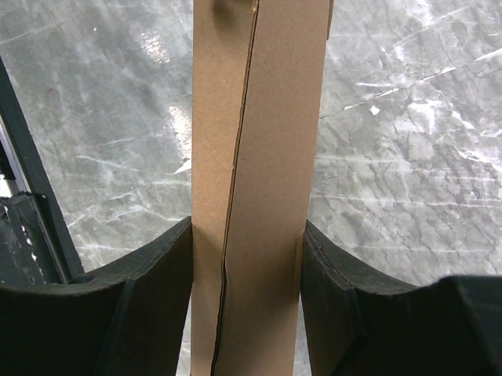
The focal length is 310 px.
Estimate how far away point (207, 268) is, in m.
0.13
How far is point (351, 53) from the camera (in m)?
0.22
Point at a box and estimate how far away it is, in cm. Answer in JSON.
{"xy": [259, 50], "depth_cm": 10.8}
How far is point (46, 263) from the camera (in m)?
0.25
